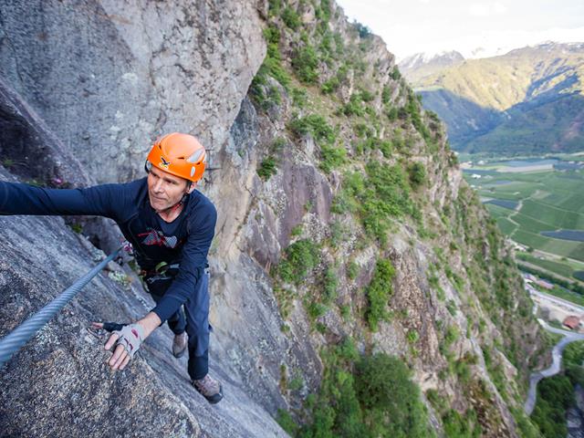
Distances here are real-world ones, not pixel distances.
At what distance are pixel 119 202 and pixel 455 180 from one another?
1578 inches

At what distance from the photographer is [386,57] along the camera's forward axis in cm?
3328

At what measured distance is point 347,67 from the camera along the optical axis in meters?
23.4

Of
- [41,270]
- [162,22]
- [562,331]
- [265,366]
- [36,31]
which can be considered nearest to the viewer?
[41,270]

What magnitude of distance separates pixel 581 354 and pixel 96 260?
80.7 m

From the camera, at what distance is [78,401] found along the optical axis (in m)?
2.42

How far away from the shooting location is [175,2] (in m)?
7.27

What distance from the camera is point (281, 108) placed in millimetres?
14805

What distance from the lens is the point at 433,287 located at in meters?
18.2

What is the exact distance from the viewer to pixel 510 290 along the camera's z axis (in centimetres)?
4109

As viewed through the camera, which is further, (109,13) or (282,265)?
(282,265)

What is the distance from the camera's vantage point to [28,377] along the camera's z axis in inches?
91.4

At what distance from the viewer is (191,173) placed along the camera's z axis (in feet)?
10.3

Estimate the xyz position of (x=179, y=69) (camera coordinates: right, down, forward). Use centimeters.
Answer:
(-269, -356, 765)

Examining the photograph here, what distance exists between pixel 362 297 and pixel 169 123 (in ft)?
39.4

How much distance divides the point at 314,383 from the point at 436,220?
638 inches

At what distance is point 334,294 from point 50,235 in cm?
1163

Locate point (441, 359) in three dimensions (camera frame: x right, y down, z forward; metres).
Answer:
(8.12, 7.67, 17.45)

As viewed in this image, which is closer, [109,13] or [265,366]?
[109,13]

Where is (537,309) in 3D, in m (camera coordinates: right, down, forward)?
(57.13, 21.17, 74.81)

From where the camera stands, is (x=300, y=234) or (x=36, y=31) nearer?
(x=36, y=31)

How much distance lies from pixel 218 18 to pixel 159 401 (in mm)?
8754

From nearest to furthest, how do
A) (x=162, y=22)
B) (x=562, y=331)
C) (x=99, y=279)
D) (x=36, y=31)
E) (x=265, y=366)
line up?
(x=99, y=279) → (x=36, y=31) → (x=162, y=22) → (x=265, y=366) → (x=562, y=331)
